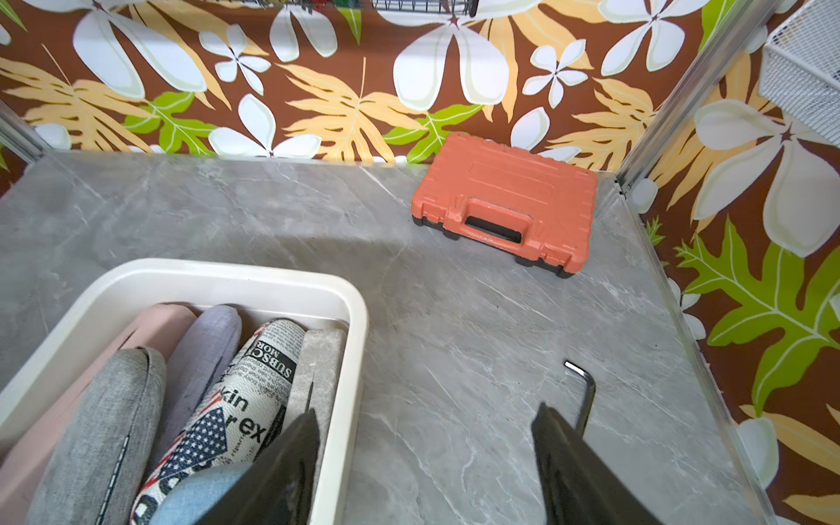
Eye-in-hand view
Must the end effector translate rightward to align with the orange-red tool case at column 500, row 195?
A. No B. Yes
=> B. Yes
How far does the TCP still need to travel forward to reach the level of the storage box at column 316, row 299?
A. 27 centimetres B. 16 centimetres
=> B. 16 centimetres
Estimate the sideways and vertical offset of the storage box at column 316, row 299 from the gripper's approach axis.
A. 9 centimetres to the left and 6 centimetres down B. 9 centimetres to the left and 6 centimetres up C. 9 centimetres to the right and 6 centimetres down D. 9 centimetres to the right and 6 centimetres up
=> A. 9 centimetres to the left and 6 centimetres down
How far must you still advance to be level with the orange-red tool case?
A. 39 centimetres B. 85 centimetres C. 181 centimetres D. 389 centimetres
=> A. 39 centimetres
